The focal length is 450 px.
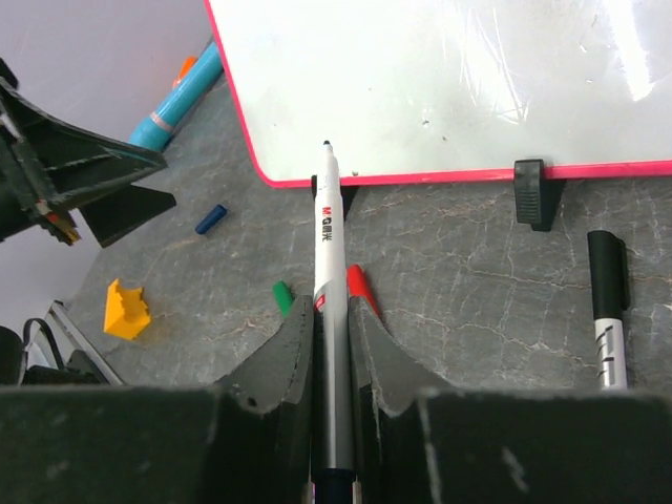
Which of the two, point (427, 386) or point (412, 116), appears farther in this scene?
point (412, 116)

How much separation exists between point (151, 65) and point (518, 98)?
2.357 ft

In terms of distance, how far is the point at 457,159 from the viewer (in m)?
0.25

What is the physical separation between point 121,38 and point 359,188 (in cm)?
60.4

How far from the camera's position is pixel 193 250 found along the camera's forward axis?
483mm

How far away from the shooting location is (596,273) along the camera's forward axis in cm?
19.7

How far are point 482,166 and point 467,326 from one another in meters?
0.09

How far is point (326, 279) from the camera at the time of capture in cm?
13.5

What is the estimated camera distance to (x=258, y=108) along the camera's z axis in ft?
1.18

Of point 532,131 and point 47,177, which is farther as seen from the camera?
point 47,177

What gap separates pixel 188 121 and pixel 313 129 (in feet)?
1.32

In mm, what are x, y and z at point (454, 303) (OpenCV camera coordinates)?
(65, 29, 250)

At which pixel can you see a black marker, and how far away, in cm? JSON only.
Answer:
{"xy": [610, 305], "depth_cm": 18.9}

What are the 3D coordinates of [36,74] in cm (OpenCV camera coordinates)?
(-43.9, -26.1, 66.2)

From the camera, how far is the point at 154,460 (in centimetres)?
3.1

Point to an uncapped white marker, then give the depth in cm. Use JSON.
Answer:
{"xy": [327, 236], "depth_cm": 14.6}

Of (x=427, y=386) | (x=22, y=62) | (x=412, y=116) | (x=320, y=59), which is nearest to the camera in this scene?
(x=427, y=386)

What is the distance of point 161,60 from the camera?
769mm

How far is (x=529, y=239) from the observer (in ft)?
0.77
